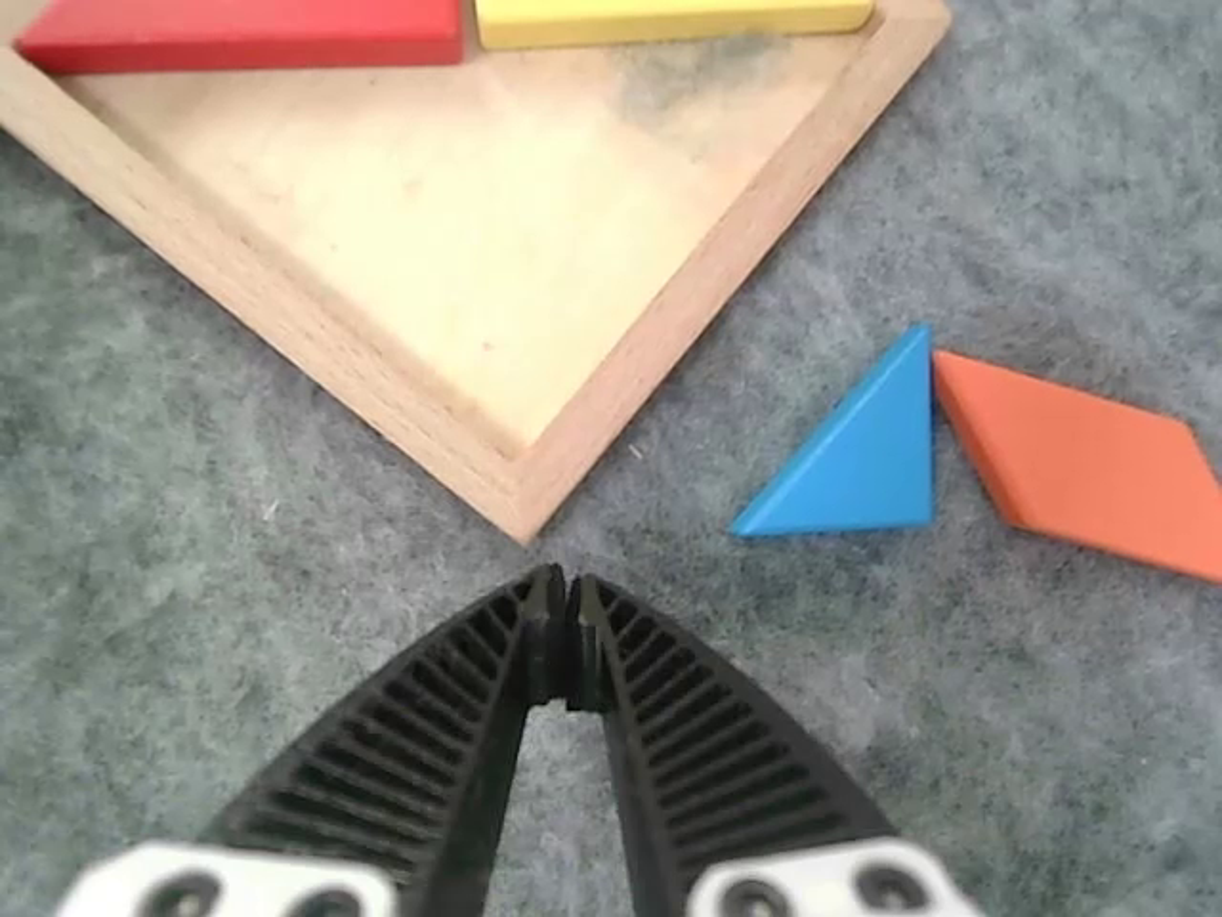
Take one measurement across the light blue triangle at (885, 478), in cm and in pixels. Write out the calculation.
Physical size ≈ 2.5 cm
Edge pixels: (823, 422), (931, 519)
Apparent size = √((931 - 823)² + (519 - 422)²) = 145 px
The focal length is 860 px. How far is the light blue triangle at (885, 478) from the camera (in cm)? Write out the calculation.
Depth = focal length × physical size / apparent size = 860 × 2.5 / 145 = 14.8 cm
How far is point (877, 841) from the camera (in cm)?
7.8
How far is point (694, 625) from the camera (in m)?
0.152
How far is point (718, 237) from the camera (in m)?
0.149
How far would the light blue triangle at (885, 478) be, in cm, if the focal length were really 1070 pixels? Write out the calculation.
Depth = focal length × physical size / apparent size = 1070 × 2.5 / 145 = 18.4 cm
